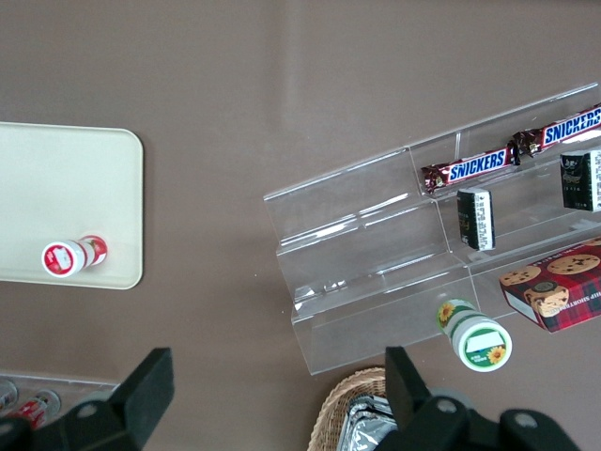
<question>What's the camera's distance to the surface at (293, 72)?
A) 0.560 m B) 0.119 m C) 0.259 m</question>
<answer>A</answer>
<question>I want to know how far the surface at (215, 188) is from the camera.
A) 0.591 m B) 0.935 m</question>
<answer>A</answer>
<question>What is the distance between the camera and the surface at (371, 34)?
A) 0.885 m B) 0.547 m</question>
<answer>B</answer>
